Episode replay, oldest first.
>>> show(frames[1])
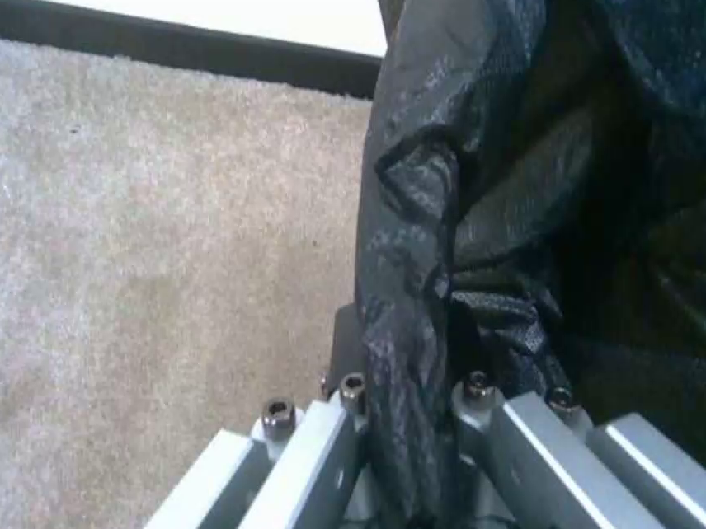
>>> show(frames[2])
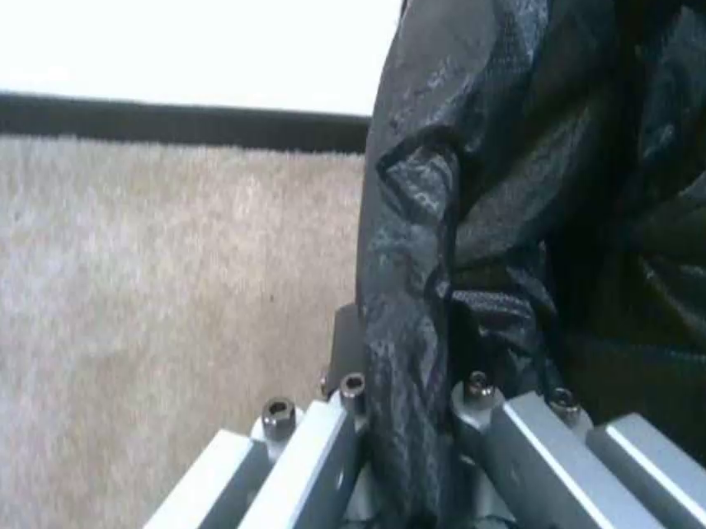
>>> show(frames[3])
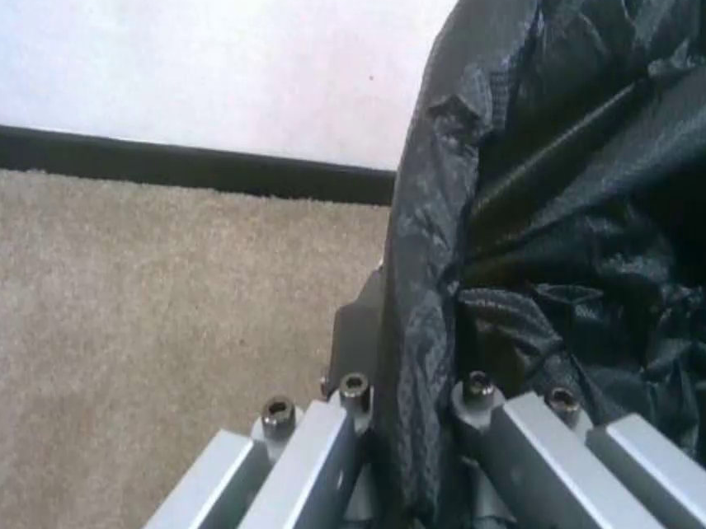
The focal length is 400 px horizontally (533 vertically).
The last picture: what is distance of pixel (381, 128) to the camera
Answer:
22.5 in
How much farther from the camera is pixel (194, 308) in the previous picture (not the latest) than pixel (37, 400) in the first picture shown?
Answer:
3.4 in
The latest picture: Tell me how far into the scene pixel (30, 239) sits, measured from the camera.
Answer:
20.4 in
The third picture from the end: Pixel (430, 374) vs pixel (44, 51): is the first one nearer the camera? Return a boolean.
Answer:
true
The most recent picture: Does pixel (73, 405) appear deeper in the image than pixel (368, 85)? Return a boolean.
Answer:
false
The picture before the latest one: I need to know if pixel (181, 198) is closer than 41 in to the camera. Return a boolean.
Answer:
true
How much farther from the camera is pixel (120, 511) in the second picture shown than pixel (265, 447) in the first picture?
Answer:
11.9 in
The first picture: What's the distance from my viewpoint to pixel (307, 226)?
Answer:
20.3 in
